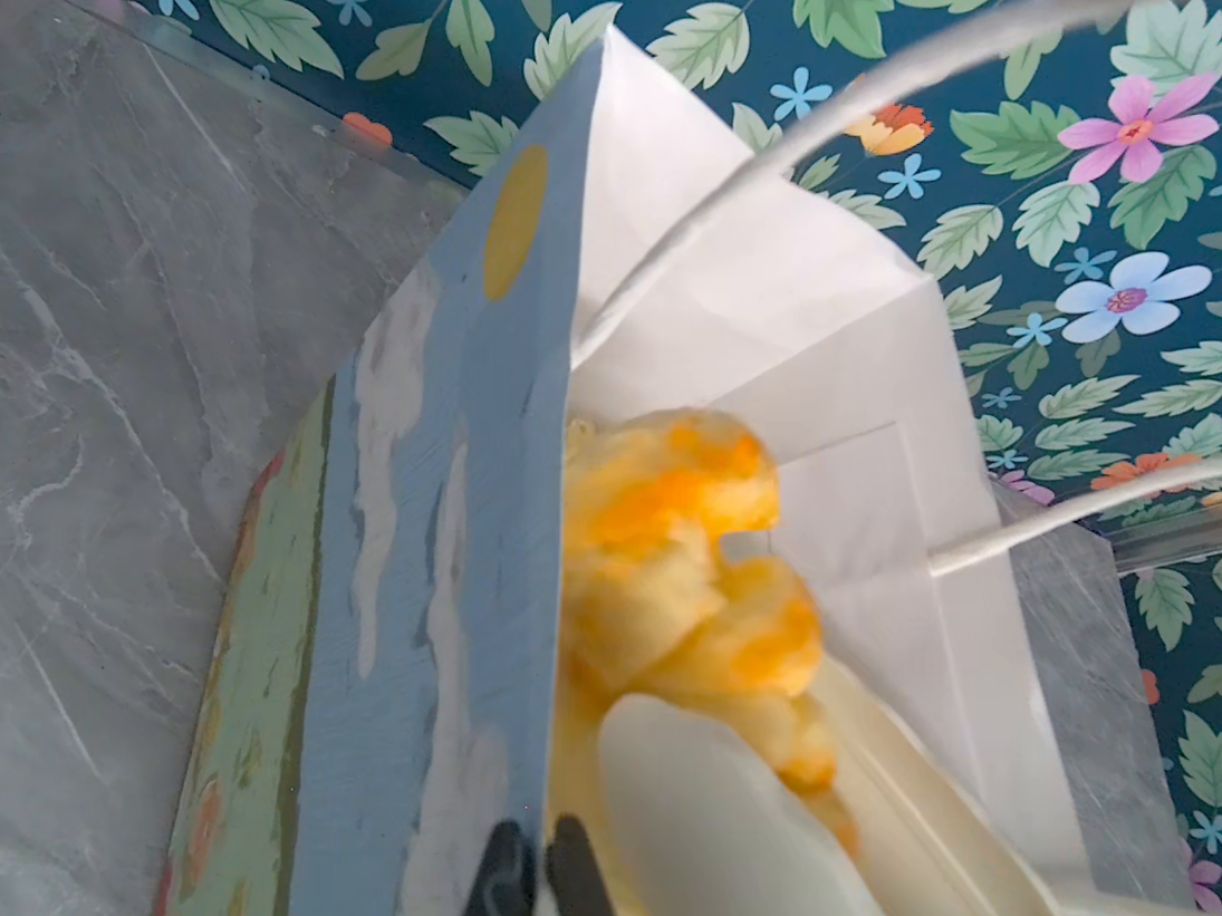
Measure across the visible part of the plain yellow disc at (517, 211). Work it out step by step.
True size ≈ 3.1 cm
Edges: (493, 302), (536, 144)
Size in pixels = √((536 - 493)² + (302 - 144)²) = 164 px
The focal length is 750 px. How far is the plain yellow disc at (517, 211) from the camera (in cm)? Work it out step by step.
Distance = focal length × true size / size in pixels = 750 × 3.1 / 164 = 14.2 cm
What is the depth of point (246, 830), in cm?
19.9
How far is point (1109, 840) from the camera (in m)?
0.59
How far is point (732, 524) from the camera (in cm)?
12.4
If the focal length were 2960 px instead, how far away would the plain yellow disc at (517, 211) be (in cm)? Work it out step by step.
Distance = focal length × true size / size in pixels = 2960 × 3.1 / 164 = 56.0 cm
